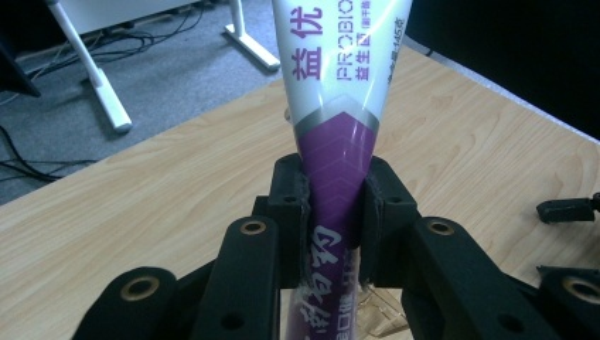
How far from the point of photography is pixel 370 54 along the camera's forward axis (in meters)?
0.075

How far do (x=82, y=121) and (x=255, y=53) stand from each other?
813mm

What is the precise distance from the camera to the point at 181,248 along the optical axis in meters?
0.291

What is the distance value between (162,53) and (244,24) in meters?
0.449

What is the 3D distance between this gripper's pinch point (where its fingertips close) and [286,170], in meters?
0.029

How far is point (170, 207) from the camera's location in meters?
0.318

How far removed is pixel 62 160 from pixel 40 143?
0.506 ft

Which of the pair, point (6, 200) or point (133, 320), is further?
point (6, 200)

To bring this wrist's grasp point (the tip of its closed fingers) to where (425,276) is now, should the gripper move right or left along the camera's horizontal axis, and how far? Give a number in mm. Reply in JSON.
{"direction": "right", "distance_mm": 17}

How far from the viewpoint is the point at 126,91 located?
138.2cm

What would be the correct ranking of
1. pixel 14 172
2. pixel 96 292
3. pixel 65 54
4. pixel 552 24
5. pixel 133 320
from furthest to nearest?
pixel 65 54
pixel 14 172
pixel 552 24
pixel 96 292
pixel 133 320

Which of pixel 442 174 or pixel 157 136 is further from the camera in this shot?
pixel 157 136

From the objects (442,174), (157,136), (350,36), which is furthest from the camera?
(157,136)

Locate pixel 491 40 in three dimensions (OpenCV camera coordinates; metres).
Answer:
(0.581, -0.393, 0.923)

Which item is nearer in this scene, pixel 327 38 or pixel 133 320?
pixel 133 320

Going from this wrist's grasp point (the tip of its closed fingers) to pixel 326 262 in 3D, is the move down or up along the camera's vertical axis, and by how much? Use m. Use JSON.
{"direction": "down", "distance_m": 0.018}

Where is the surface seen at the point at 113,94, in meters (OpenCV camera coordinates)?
(-0.806, -0.330, 1.322)

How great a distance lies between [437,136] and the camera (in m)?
0.385

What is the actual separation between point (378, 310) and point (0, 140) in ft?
5.180

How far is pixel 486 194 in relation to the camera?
0.331 m

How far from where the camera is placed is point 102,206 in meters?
0.319

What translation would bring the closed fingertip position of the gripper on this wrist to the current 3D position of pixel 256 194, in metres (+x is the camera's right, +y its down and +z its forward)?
(-0.056, 0.019, 0.215)

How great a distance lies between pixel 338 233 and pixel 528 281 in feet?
0.930

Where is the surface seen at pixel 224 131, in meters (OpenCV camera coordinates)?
(-0.096, -0.050, 0.389)

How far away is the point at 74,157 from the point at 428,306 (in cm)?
139.6

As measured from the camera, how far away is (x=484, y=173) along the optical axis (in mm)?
349

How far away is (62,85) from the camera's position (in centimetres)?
141.3
